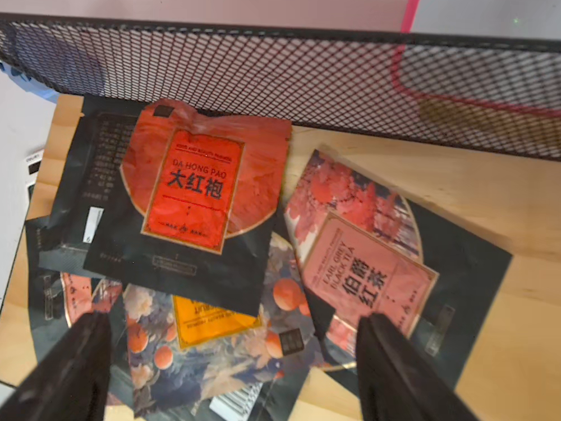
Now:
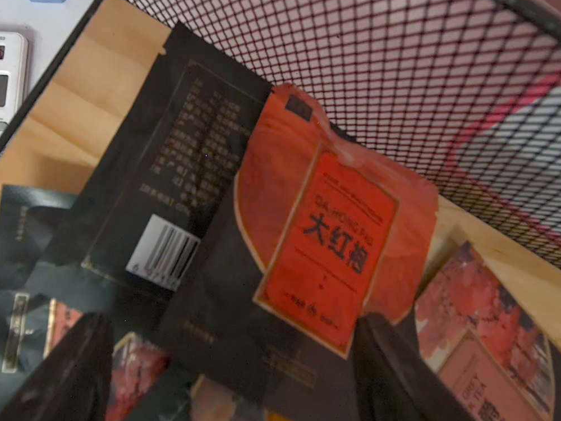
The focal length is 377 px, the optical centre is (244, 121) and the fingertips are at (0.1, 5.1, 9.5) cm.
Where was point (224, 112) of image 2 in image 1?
[125, 133]
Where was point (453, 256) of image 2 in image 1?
[309, 164]
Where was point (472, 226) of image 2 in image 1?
[331, 137]
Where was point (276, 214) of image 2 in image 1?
[148, 180]
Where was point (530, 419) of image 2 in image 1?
[400, 263]
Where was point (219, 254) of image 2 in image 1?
[116, 213]
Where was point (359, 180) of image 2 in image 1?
[208, 139]
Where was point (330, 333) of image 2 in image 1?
[201, 239]
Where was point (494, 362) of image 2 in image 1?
[358, 230]
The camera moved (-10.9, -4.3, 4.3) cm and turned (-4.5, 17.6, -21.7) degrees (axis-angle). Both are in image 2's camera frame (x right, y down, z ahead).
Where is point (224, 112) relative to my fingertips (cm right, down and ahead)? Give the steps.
In image 1: (125, 133)
Lens distortion: small
Corrected for the turn = (125, 133) rotated by (4.5, -17.6, 21.7) degrees = (-8, 27)
Parallax in x = -8 − 224 = -232 px
Pixels from centre = -8 − 244 = -252 px
Depth = (focal length × move right − pixels from centre × move ahead) / parallax = (377 × (-10.9) − (-252) × 4.3) / (-232) = (-4109.3 − (-1083.6)) / (-232) = -3025.7 / (-232) = 13.0 cm
Right of the camera = (x − centre x) × depth / focal length = (224 − 244) × 13.0 / 377 = -0.7 cm
Down from the camera = (y − centre y) × depth / focal length = (112 − 121) × 13.0 / 377 = -0.3 cm
From the fingertips = (right, down, depth) − fingertips = (-0.7, -0.3, 13.0) − (0.1, 5.1, 9.5) = (-0.8, -5.4, 3.5) cm
Between the fingers? no
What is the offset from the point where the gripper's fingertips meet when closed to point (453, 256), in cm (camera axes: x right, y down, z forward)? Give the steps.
In image 1: (309, 164)
Lens distortion: small
Corrected for the turn = (309, 164) rotated by (4.5, -17.6, 21.7) degrees = (180, 134)
Parallax in x = 180 − 453 = -273 px
Pixels from centre = 180 − 244 = -64 px
Depth = (focal length × move right − pixels from centre × move ahead) / parallax = (377 × (-10.9) − (-64) × 4.3) / (-273) = (-4109.3 − (-275.2)) / (-273) = -3834.1 / (-273) = 14.0 cm
Right of the camera ≈ 7.7 cm
Down from the camera ≈ 4.7 cm
From the fingertips = (right, down, depth) − fingertips = (7.7, 4.7, 14.0) − (0.1, 5.1, 9.5) = (7.6, -0.4, 4.5) cm
Between the fingers? no
